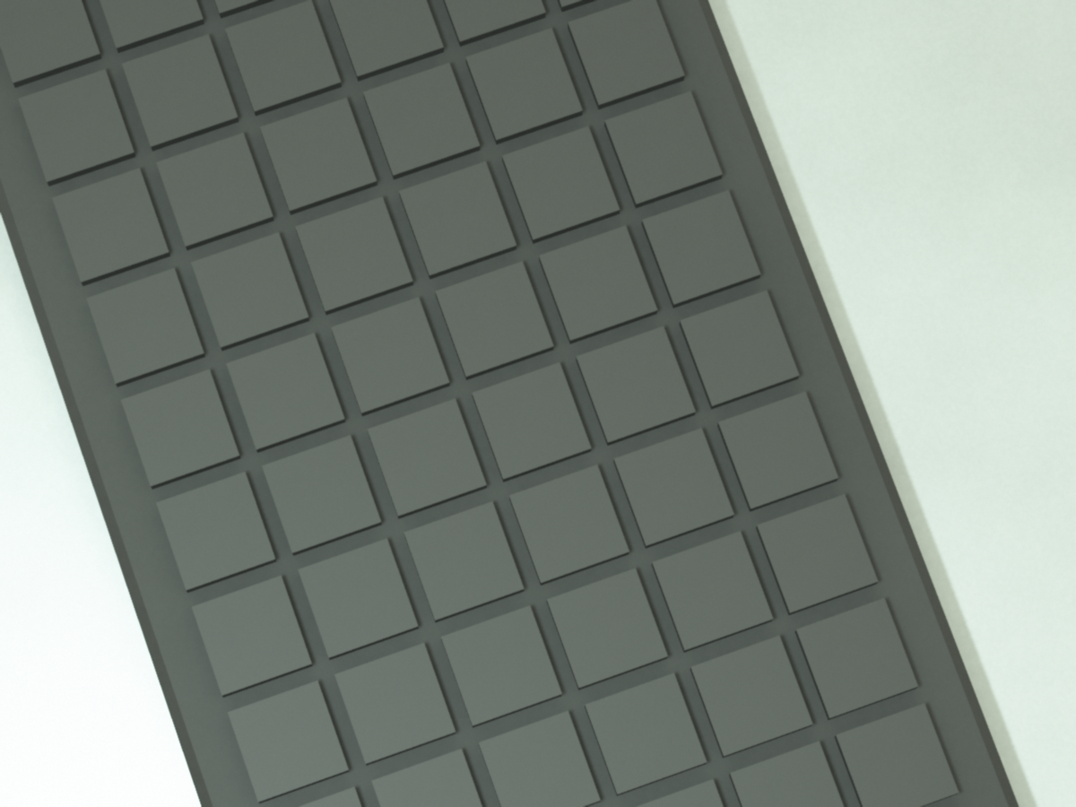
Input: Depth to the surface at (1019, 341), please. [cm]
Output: 62.4 centimetres
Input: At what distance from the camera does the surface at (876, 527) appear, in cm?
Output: 60.2 centimetres
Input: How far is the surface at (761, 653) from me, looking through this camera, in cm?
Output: 59.4 centimetres
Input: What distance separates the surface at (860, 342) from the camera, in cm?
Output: 62.3 centimetres
